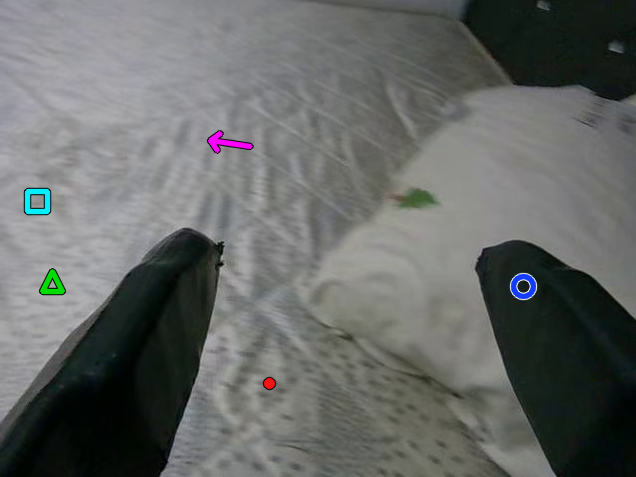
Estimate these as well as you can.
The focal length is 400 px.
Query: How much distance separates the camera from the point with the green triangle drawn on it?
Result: About 44.8 cm.
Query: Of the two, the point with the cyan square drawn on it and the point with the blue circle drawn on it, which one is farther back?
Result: The point with the cyan square drawn on it.
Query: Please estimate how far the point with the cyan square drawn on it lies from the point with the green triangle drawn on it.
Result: About 14.9 cm.
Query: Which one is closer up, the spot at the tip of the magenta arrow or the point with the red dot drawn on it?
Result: The point with the red dot drawn on it.
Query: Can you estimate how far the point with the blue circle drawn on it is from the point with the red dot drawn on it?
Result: About 35.3 cm.
